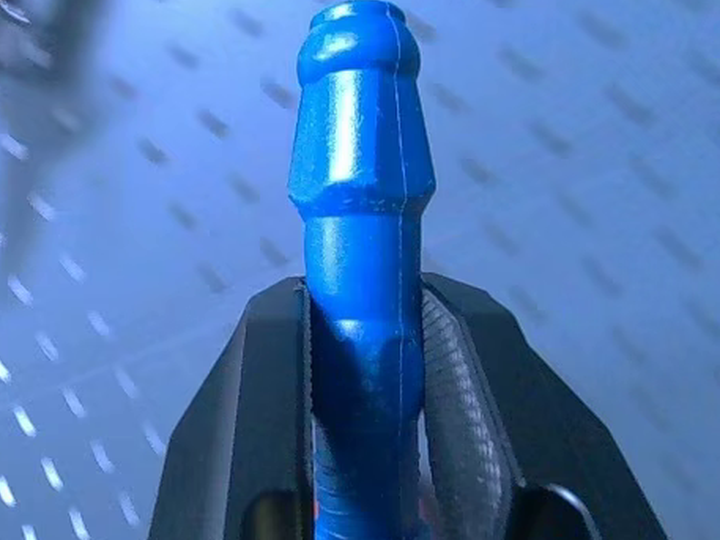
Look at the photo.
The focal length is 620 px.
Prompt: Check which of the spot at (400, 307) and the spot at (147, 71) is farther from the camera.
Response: The more distant is the spot at (147, 71).

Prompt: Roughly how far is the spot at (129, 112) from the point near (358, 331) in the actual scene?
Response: My estimate is 132 millimeters.

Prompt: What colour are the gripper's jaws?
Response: The gripper's jaws are black.

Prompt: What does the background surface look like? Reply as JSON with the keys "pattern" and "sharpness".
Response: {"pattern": "rows of short dashes or slots", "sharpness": "blurry"}

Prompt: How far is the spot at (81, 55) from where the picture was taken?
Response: 181 millimeters.

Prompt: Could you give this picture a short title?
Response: Ridged Object in a Gripper

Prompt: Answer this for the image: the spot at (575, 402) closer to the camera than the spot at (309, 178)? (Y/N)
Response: Y.

